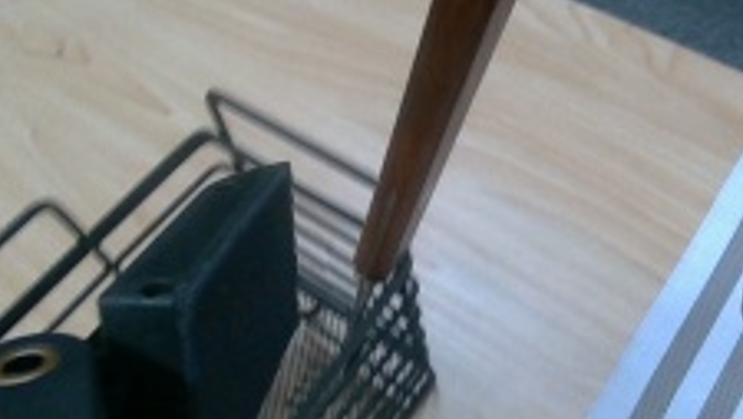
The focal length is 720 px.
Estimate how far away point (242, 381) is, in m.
0.08
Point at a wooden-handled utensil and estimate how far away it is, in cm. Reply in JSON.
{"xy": [437, 107], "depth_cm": 12.8}
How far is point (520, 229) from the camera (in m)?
0.34
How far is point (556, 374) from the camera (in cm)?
29.9
